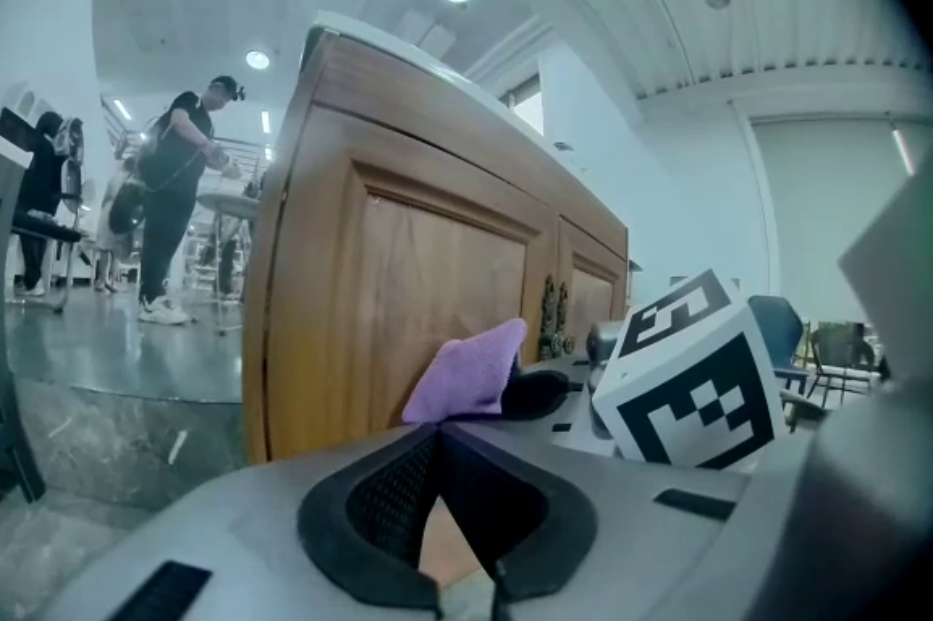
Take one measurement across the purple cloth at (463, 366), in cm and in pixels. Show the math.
Actual size ≈ 4.9 cm
Edge pixels: (460, 340), (470, 413)
Size in pixels = sqrt((470 - 460)^2 + (413 - 340)^2) = 74 px
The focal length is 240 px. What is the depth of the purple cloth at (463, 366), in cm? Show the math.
Distance from the camera = focal length * actual size / size in pixels = 240 * 4.9 / 74 = 15.9 cm
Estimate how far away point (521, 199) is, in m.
0.228
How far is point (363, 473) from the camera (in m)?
0.066
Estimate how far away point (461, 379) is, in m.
0.156
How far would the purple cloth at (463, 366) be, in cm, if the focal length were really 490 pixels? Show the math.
Distance from the camera = focal length * actual size / size in pixels = 490 * 4.9 / 74 = 32.4 cm
